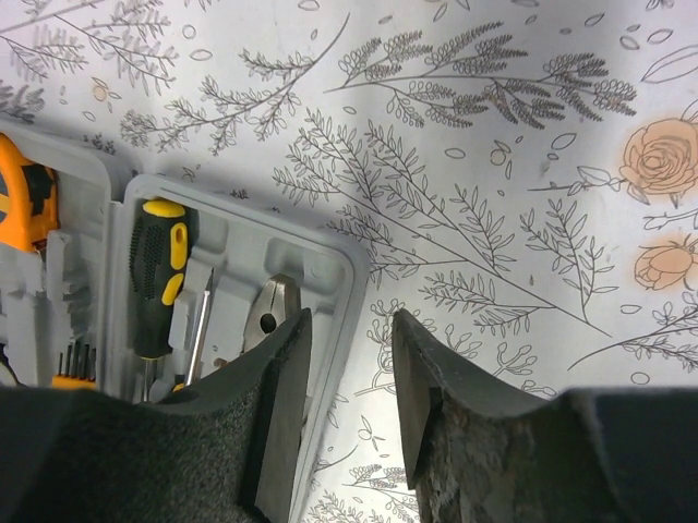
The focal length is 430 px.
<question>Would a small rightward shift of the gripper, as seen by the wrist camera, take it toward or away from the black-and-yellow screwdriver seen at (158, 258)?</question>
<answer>away from</answer>
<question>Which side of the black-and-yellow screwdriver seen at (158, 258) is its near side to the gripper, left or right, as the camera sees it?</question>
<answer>right</answer>
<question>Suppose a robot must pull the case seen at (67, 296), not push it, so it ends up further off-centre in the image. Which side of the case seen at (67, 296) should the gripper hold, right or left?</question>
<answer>left</answer>
